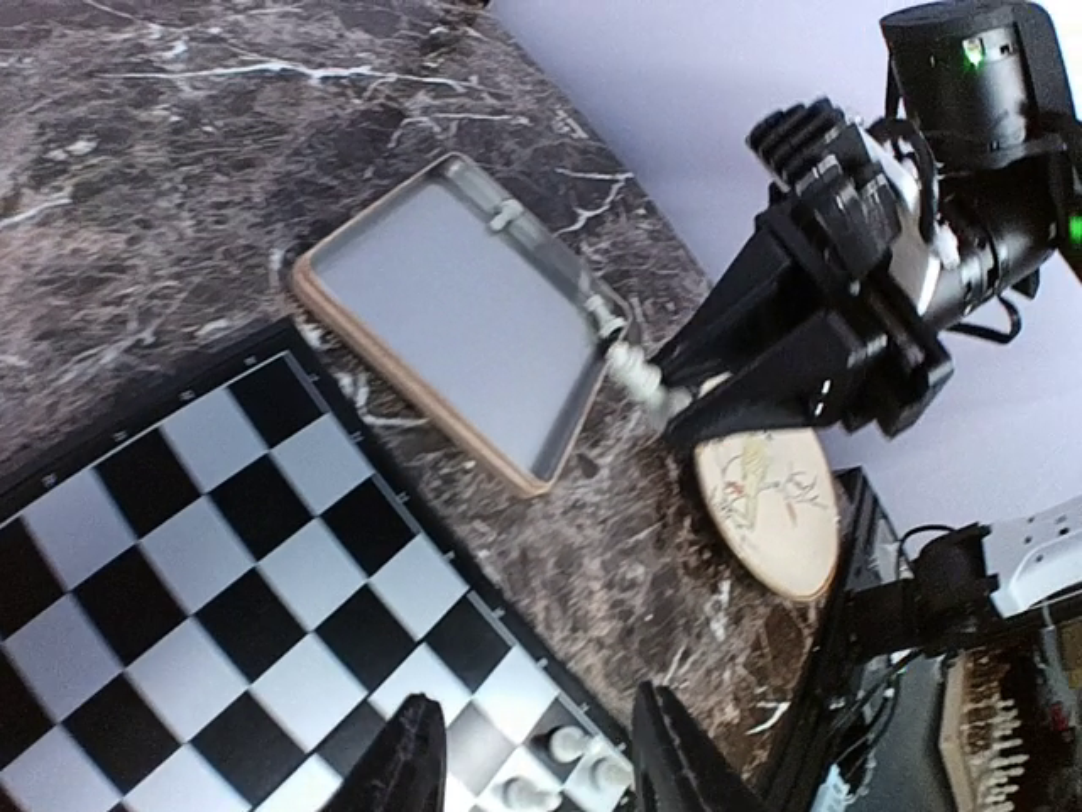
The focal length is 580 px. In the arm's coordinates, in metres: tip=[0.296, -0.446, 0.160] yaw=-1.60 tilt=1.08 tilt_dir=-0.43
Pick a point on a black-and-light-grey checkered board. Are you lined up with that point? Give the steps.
Black-and-light-grey checkered board: pixel (227, 599)
Going straight down, the gripper lands at: (328, 707)
Error right in the image ≈ -0.042 m
Error up in the image ≈ 0.033 m
Image right, in the arm's axes = (cos(yaw), sin(yaw)) = (cos(-1.60), sin(-1.60)) = (-0.029, -1.000)
Image up, in the arm's axes = (-sin(yaw), cos(yaw)) = (1.000, -0.029)
Move = error right × image right + error up × image up = -0.042 × (-0.029, -1.000) + 0.033 × (1.000, -0.029) = (0.034, 0.041) m
New position = tip + move = (0.296, -0.446) + (0.034, 0.041) = (0.330, -0.405) m
Distance to move = √(0.034² + 0.041²) = 0.053 m
Lined up (within 0.02 m)? 0.053 ≥ 0.02, so no
